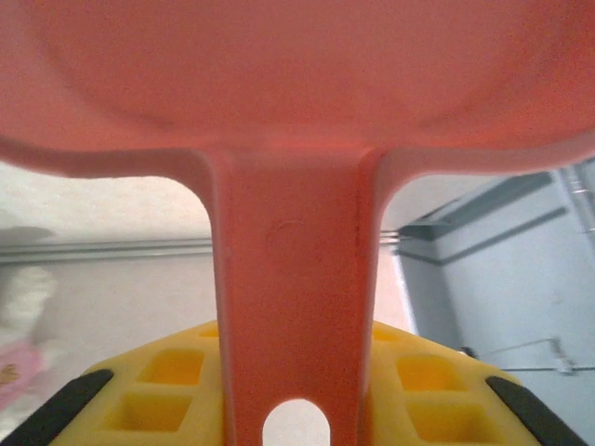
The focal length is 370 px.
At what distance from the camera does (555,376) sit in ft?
8.028

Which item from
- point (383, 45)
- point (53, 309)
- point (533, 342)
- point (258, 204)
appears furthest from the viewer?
point (533, 342)

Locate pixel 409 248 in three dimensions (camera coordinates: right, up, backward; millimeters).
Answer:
(992, -237, -3185)

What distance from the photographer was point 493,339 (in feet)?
9.269

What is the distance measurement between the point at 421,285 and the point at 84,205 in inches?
114.08

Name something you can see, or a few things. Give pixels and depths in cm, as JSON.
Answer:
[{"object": "pink dustpan", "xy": [293, 279], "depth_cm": 6.4}]

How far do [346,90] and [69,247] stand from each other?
2.720 feet

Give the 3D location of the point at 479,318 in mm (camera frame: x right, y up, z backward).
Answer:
(1486, -787, -2935)

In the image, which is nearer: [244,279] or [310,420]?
[244,279]

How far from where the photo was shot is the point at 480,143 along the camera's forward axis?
0.077m

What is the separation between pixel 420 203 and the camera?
0.836 metres

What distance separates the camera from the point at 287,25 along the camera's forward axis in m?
0.082

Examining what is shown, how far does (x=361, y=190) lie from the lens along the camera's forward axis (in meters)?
0.061

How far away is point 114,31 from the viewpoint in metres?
0.082

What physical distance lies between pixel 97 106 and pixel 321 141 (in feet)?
0.173

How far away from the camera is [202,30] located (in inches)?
3.24

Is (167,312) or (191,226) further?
(167,312)

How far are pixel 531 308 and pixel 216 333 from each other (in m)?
3.095
